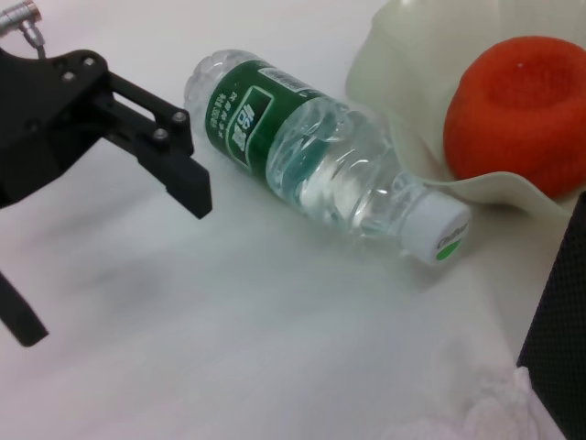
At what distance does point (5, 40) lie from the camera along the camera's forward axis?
485 mm

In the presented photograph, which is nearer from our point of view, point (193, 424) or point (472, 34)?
point (193, 424)

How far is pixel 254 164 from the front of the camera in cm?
29.9

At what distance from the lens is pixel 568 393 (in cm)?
20.9

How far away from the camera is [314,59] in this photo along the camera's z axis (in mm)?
412

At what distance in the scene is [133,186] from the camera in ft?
1.147

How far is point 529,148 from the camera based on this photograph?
0.260 m

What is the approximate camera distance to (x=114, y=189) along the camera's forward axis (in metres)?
0.350

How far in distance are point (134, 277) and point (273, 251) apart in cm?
7.7

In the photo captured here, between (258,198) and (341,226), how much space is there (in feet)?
0.221

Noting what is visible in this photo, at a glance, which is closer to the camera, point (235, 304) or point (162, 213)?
point (235, 304)

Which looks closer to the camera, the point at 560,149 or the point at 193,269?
the point at 560,149

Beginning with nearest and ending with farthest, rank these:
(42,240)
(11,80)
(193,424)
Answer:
(11,80) < (193,424) < (42,240)

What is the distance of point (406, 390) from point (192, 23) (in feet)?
1.155

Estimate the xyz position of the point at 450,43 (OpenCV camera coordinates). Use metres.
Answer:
(0.096, -0.113, 0.356)

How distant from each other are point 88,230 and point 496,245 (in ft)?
0.758

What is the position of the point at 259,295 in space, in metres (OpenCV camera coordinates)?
(-0.021, 0.038, 0.286)

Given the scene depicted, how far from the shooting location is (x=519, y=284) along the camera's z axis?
10.67 inches

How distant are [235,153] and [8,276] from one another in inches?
5.74

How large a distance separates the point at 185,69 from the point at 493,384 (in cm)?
31.1

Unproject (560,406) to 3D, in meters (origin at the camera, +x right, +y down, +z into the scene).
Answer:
(0.101, 0.072, 0.217)

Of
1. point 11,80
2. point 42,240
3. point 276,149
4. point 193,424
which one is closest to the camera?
point 11,80

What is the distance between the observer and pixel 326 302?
279 mm
